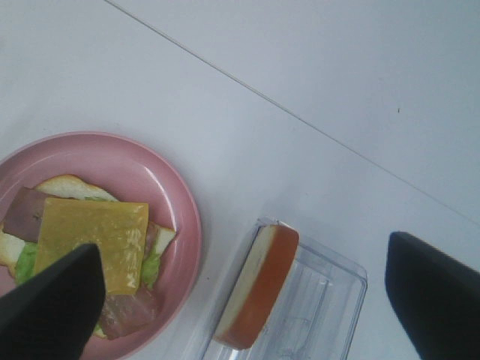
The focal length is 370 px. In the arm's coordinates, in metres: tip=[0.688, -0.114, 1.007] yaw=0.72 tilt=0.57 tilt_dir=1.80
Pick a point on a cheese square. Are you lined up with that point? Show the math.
Cheese square: at (112, 225)
Where the gripper would land: (158, 232)
Error right in the picture ≈ -0.039 m
Error up in the picture ≈ 0.007 m
Picture right, in the arm's axes = (cos(yaw), sin(yaw)) = (cos(0.72), sin(0.72)) = (0.752, 0.659)
Picture up, in the arm's axes = (-sin(yaw), cos(yaw)) = (-0.659, 0.752)
Move = error right * picture right + error up * picture up = -0.039 * (0.752, 0.659) + 0.007 * (-0.659, 0.752) = (-0.034, -0.020) m
New position = tip + move = (0.688, -0.114) + (-0.034, -0.020) = (0.654, -0.134) m
Length of the move = sqrt((-0.034)^2 + (-0.020)^2) = 0.039 m
Lined up (within 0.02 m)? 0.039 >= 0.02, so no
